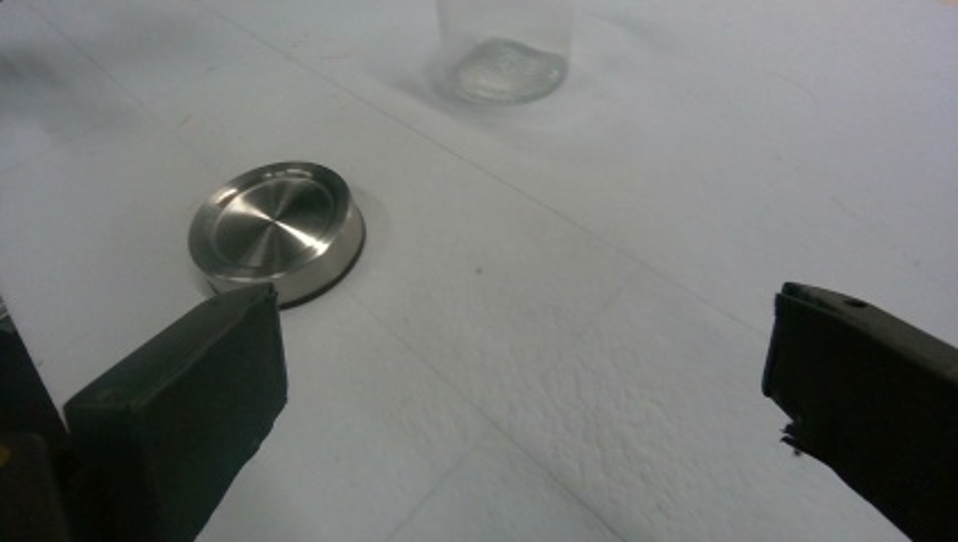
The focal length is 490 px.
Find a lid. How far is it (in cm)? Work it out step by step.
Pixel: (276, 229)
Endpoints: (204, 271), (351, 197)
Span in pixels = sqrt((351 - 204)**2 + (271 - 197)**2) = 165 px
Actual span ~ 6.7 cm
Depth = focal length * actual span / span in pixels = 490 * 6.7 / 165 = 19.9 cm
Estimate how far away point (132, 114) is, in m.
0.30
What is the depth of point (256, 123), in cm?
28.7
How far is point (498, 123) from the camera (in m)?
0.27
